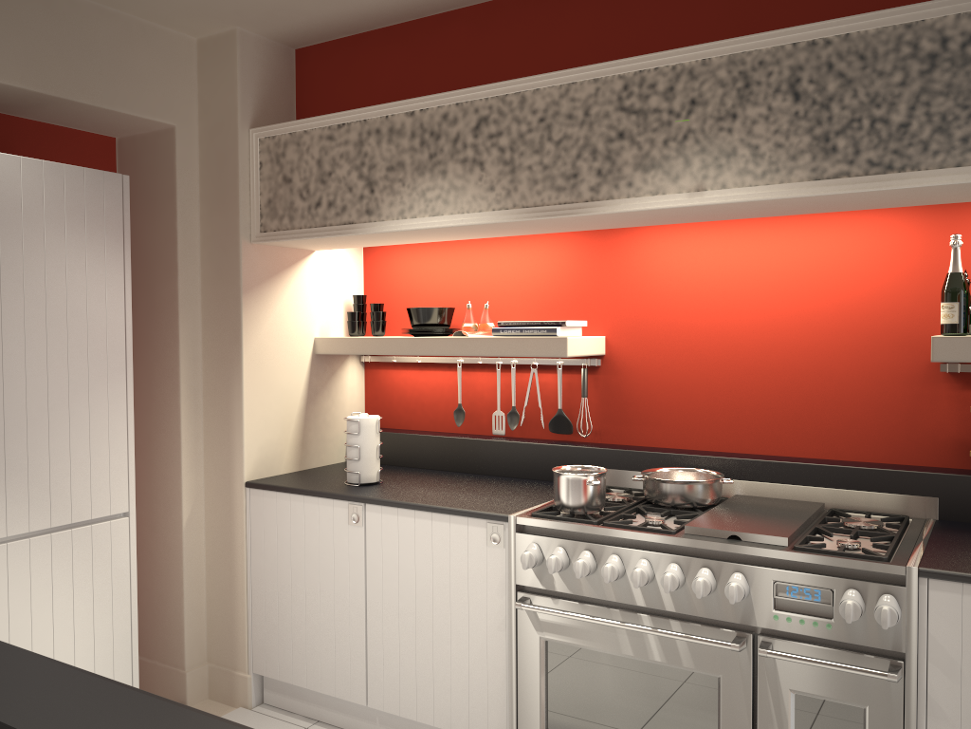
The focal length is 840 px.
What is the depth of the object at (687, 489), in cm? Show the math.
Edges: (643, 480), (732, 483)
Real span: about 34.0 cm
Apparent span = sqrt((732 - 643)^2 + (483 - 480)^2) = 89 px
Distance from the camera = focal length * real span / apparent span = 840 * 34.0 / 89 = 320.9 cm
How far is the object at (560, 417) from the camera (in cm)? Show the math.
Edges: (561, 362), (560, 434)
Real span: about 32.4 cm
Apparent span = sqrt((561 - 560)^2 + (434 - 362)^2) = 72 px
Distance from the camera = focal length * real span / apparent span = 840 * 32.4 / 72 = 378.0 cm
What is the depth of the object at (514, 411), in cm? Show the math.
Edges: (513, 359), (513, 430)
Real span: about 32.7 cm
Apparent span = 430 - 359 = 71 px
Distance from the camera = focal length * real span / apparent span = 840 * 32.7 / 71 = 386.9 cm
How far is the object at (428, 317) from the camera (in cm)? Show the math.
Edges: (408, 317), (453, 316)
Real span: about 21.0 cm
Apparent span = sqrt((453 - 408)^2 + (317 - 316)^2) = 45 px
Distance from the camera = focal length * real span / apparent span = 840 * 21.0 / 45 = 392.0 cm
